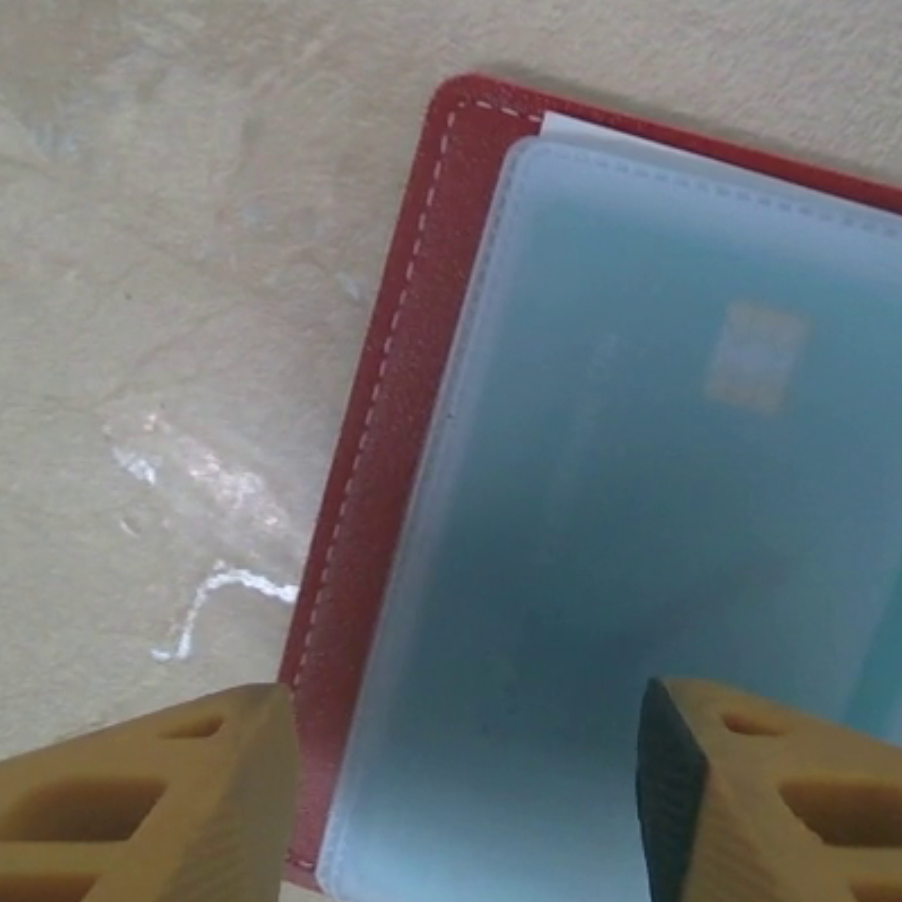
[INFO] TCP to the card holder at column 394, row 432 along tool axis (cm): 2.7
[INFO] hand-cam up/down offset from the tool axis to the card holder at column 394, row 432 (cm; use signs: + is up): +2.0
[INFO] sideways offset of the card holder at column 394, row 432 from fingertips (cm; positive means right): -1.0
